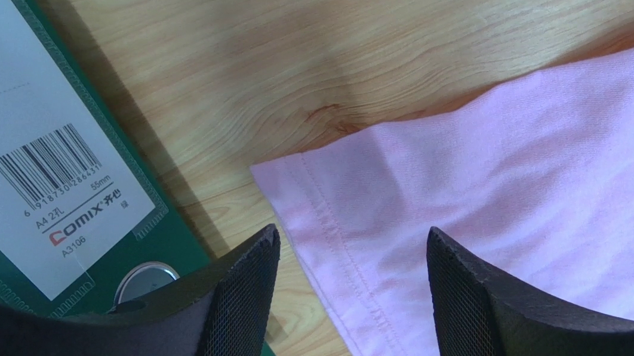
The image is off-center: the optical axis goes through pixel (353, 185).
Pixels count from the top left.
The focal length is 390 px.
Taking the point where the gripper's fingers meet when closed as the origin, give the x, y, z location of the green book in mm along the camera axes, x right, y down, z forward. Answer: (-84, -2, -30)
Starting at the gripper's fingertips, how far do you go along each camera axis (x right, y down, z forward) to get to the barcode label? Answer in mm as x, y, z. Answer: (-90, -26, -34)
